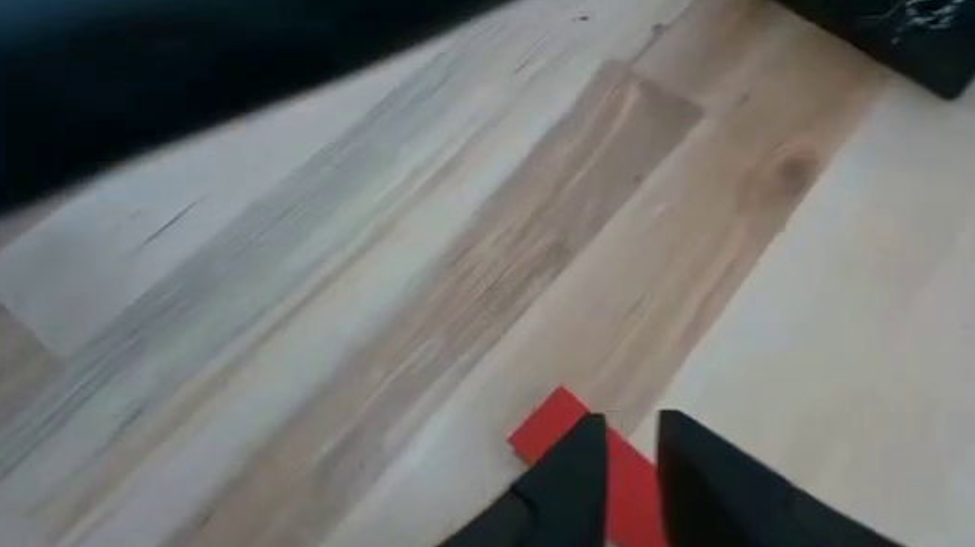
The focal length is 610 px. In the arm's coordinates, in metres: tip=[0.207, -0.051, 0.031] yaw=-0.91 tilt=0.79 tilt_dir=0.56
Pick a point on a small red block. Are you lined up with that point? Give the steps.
Small red block: at (632, 501)
Going straight down, the gripper lands at: (601, 494)
Error right in the image ≈ 0.007 m
Error up in the image ≈ -0.002 m
Image right, in the arm's axes = (cos(yaw), sin(yaw)) = (cos(-0.91), sin(-0.91)) = (0.614, -0.790)
Image up, in the arm's axes = (-sin(yaw), cos(yaw)) = (0.790, 0.614)
Move = error right × image right + error up × image up = 0.007 × (0.614, -0.790) + (-0.002) × (0.790, 0.614) = (0.003, -0.007) m
New position = tip + move = (0.207, -0.051) + (0.003, -0.007) = (0.210, -0.058) m
Distance to move = √(0.003² + (-0.007)²) = 0.008 m
Lined up (within 0.02 m)? 0.008 < 0.02, so yes
